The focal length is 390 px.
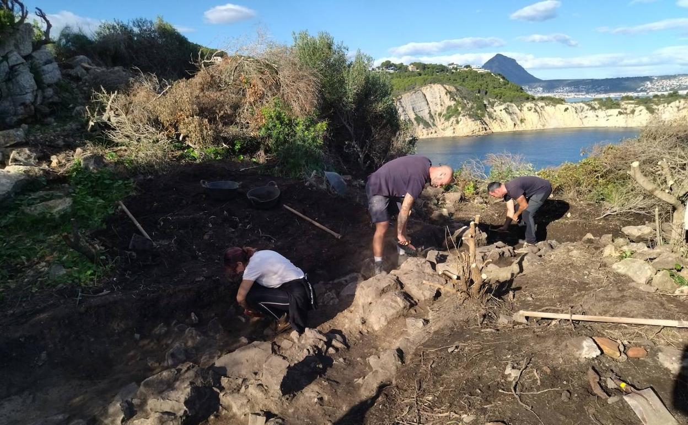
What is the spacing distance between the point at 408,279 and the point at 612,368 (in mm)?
2100

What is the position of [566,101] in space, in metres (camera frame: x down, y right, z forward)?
(-11.43, 22.94, 40.25)

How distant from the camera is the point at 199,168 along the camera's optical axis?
7668 millimetres

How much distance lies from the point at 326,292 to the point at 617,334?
9.93 feet

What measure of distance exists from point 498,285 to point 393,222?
2.82 m

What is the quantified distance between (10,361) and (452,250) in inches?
216

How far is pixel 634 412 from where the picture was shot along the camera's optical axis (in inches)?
95.2

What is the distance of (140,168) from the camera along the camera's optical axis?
25.0ft

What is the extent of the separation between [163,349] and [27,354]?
1.17 meters

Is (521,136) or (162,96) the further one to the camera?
(521,136)

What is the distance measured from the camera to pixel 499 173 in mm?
10898

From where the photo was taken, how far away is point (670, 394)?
8.29ft

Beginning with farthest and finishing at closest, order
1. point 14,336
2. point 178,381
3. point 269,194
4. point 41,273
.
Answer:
point 269,194
point 41,273
point 14,336
point 178,381

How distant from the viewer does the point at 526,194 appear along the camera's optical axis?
6.70 m

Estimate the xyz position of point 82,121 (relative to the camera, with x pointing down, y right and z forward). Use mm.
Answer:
(-2057, -5896, 8820)

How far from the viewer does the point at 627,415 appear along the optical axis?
2.42m

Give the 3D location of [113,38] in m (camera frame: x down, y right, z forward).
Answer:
(-5.84, -7.76, 13.19)

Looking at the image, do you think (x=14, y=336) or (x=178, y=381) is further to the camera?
(x=14, y=336)

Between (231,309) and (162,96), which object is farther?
(162,96)

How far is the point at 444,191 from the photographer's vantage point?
34.4ft

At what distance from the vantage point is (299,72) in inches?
419

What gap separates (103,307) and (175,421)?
201 cm

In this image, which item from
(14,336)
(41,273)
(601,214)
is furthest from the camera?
(601,214)
